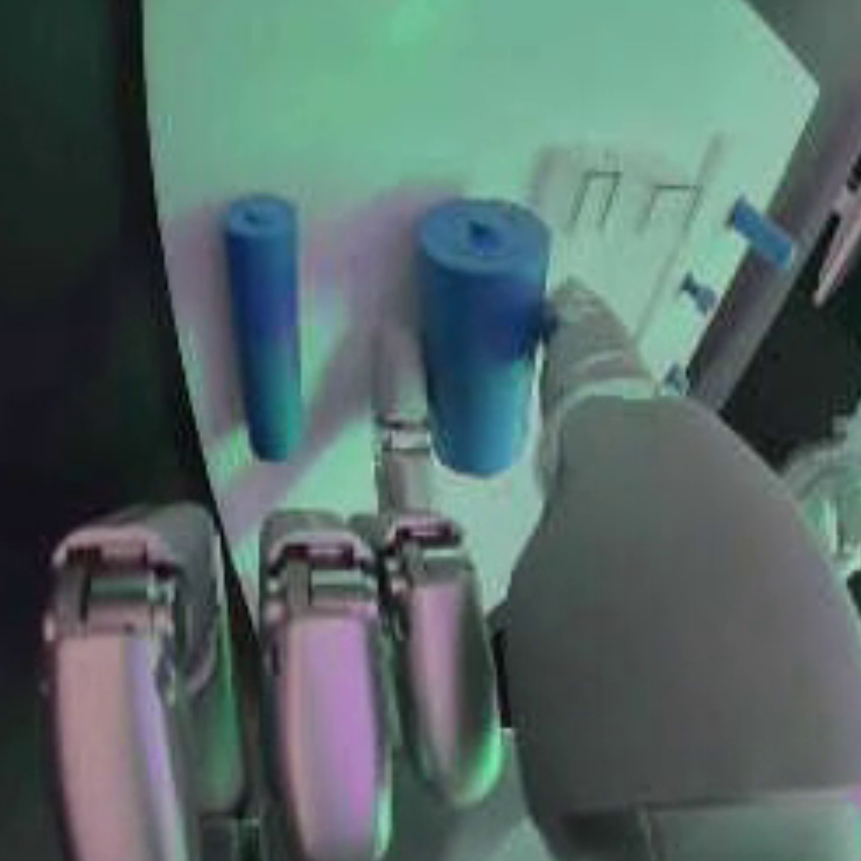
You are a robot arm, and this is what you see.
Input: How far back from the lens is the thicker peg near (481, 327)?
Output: 11.4 cm.
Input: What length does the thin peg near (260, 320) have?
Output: 4.8 cm.
